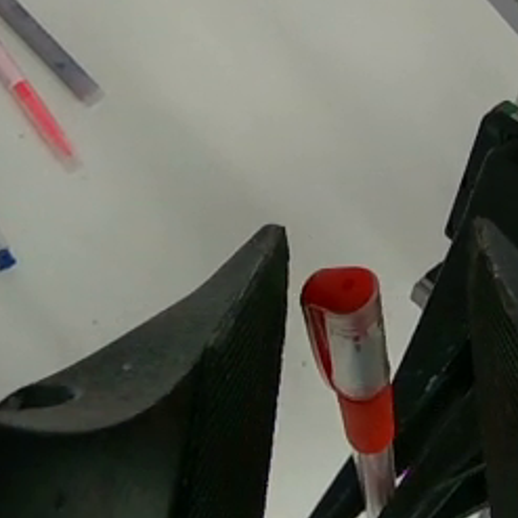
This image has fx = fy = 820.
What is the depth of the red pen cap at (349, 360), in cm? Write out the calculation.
Actual size ≈ 1.2 cm
Edges: (316, 364), (387, 356)
Size in the image = √((387 − 316)² + (364 − 356)²) = 71 px
Distance from the camera = focal length × actual size ÷ size in the image = 820 × 1.2 ÷ 71 = 13.9 cm
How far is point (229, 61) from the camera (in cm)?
52.4
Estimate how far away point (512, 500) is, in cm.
9.3
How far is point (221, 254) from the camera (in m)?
0.451
